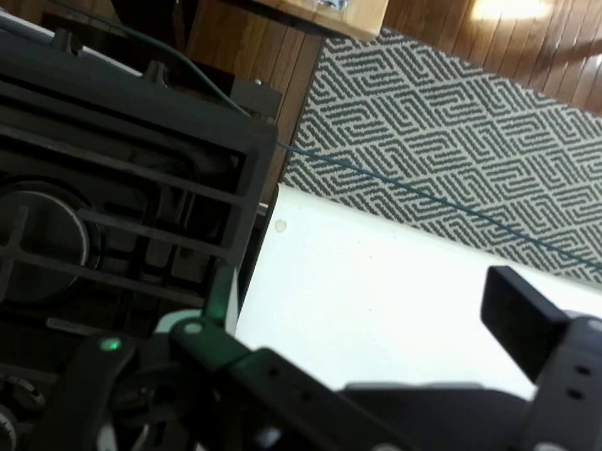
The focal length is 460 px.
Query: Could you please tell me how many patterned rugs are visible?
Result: One rug
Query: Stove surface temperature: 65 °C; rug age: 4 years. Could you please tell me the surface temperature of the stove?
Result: The stove's surface temperature is 65 °C.
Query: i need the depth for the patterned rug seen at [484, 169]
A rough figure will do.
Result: 1.28 m
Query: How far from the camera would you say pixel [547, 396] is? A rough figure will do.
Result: 0.09 m
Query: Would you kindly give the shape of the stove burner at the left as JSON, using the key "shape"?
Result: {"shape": "round"}
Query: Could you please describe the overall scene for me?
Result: This is a view looking down in what appears to be a kitchen, with a black gas stove on the left beside a plain white surface. A grey and cream rug with a geometric design lies on a wooden floor beyond, and a thin dark cable runs across the view. Dark parts of the gripper fill the bottom edge.
